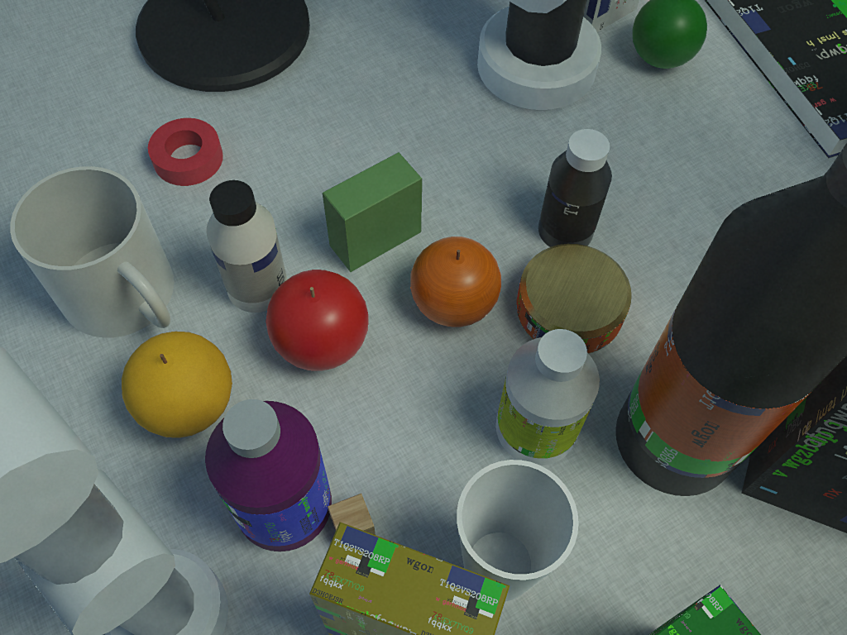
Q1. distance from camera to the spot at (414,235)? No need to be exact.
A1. 0.71 m

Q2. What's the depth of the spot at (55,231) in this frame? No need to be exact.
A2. 0.65 m

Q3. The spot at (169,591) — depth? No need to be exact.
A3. 0.47 m

